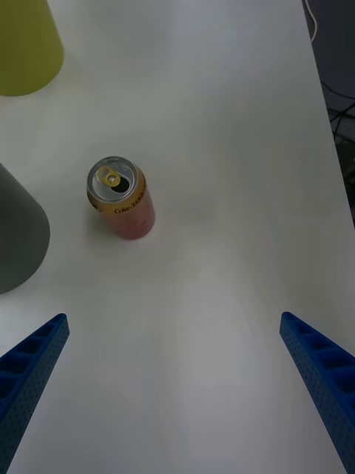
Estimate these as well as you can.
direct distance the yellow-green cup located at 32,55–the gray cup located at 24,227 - 0.290 m
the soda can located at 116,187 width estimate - 0.060 m
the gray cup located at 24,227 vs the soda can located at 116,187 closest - The soda can
